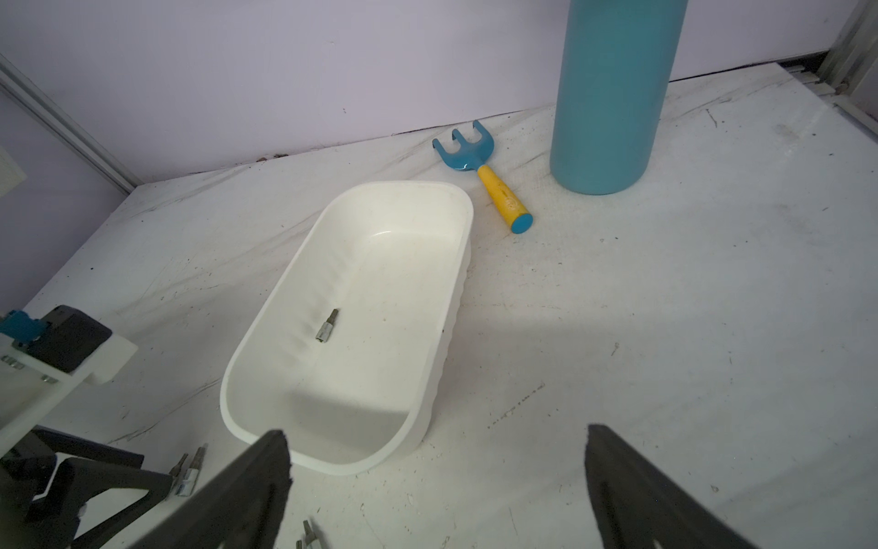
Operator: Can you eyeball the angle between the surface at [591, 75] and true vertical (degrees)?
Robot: 2 deg
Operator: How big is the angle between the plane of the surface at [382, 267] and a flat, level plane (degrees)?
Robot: 0 deg
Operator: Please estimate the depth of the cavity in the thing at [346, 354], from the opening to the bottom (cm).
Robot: 6 cm
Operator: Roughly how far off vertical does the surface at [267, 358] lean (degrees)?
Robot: 3 deg
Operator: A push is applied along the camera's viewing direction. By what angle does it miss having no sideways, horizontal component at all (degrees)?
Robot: 39 deg
